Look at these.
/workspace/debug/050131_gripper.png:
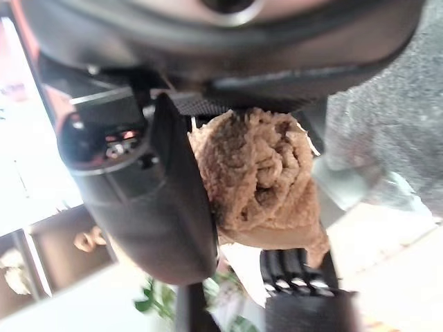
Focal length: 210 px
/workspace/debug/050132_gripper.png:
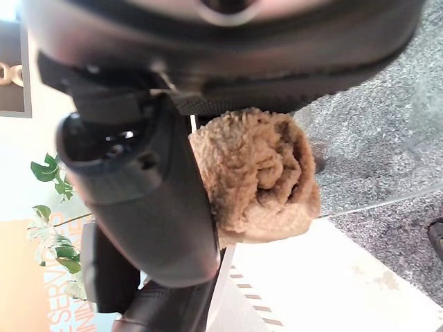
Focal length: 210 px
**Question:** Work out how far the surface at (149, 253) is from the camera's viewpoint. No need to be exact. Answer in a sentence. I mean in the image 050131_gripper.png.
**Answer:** It's about 7 cm away.

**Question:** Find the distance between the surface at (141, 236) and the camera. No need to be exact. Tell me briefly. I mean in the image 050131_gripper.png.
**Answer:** 7 cm.

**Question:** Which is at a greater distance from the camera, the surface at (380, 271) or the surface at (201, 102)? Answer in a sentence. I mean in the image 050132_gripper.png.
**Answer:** The surface at (380, 271) lies farther out.

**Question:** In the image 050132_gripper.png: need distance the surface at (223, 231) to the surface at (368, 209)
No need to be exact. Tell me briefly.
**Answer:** About 54 cm.

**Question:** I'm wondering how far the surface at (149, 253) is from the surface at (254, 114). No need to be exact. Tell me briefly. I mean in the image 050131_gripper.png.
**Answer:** Roughly 6 cm in a straight line.

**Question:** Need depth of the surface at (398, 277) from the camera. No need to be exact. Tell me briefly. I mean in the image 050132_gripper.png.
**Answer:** 46 cm, roughly.

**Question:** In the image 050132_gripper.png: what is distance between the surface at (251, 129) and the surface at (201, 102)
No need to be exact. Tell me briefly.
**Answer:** approx 2 cm

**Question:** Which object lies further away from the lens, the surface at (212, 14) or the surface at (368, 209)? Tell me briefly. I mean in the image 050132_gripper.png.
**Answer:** Looks like the surface at (368, 209).

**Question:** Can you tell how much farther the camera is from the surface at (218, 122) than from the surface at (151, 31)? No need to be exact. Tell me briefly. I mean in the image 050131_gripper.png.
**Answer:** Looks like 5 cm.

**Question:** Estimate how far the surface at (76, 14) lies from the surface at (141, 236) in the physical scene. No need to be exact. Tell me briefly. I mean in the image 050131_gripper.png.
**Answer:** Straight line: 6 cm.

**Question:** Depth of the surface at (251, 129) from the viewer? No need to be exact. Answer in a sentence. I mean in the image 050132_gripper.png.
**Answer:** It's about 8 cm away.

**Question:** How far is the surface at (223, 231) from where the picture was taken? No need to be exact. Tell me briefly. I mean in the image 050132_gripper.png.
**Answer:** Depth: 9 cm.

